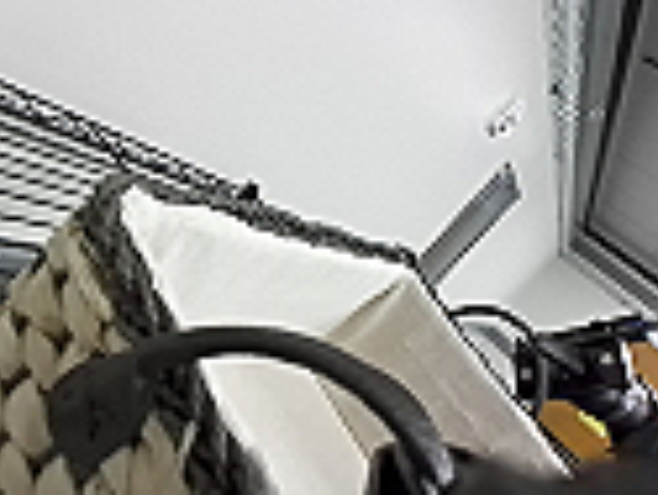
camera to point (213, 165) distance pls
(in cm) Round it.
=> 81 cm
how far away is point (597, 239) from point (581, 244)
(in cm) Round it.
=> 13 cm
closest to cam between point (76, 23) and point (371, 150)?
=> point (76, 23)
